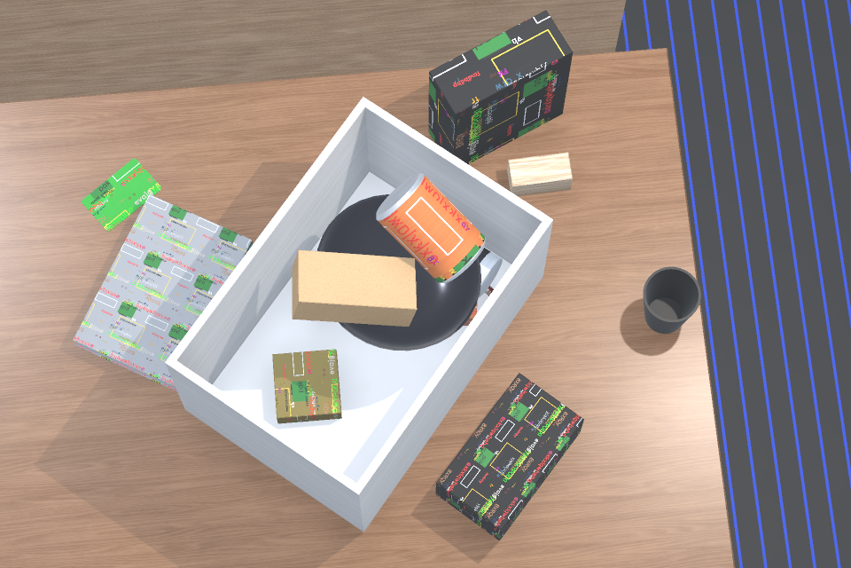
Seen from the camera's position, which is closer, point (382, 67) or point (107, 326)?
point (107, 326)

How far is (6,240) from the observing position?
2.714 meters

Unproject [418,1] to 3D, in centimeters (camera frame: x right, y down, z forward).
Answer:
(-0.9, -40.3, 317.1)

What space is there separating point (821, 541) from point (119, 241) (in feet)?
4.465

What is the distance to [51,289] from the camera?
2.696m

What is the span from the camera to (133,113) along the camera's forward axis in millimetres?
2762

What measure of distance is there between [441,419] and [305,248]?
10.38 inches

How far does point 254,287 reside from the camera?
8.411 ft

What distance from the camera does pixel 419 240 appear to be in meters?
2.482

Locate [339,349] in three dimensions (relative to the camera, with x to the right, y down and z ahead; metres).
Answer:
(-0.103, 0.078, 2.672)

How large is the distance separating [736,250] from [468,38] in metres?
0.641

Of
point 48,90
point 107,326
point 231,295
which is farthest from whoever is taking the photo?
point 48,90

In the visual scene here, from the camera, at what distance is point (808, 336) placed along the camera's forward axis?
3612 mm

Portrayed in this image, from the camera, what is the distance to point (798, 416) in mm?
3574

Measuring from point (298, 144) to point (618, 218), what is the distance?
405mm

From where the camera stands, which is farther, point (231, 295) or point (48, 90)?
point (48, 90)

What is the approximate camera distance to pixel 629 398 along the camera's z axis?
2658mm

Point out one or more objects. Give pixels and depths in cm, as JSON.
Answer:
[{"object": "block", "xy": [540, 174], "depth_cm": 269.6}, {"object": "can", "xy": [431, 228], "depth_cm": 247.7}]
